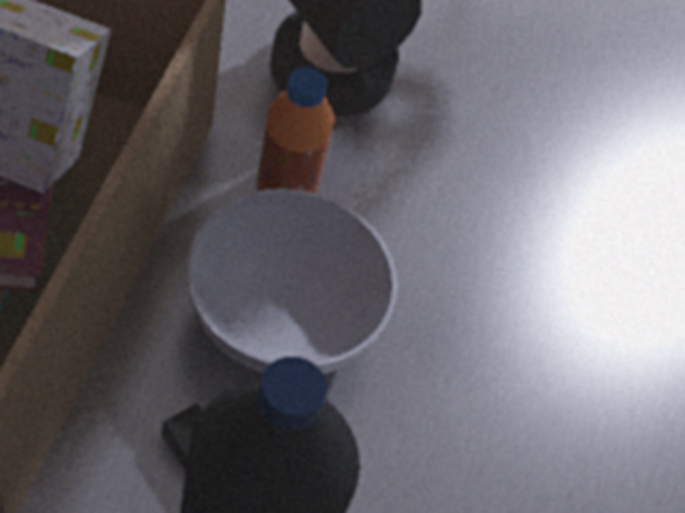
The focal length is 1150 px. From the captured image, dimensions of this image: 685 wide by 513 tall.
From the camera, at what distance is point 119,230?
2.600 feet

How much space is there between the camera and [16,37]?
719 millimetres

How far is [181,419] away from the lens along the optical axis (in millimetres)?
819

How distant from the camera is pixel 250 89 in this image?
40.82 inches

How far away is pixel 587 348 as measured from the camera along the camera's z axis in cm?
93.9

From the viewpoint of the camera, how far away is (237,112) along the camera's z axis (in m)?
1.019

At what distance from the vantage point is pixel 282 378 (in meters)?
0.525

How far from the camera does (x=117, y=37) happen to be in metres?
0.937
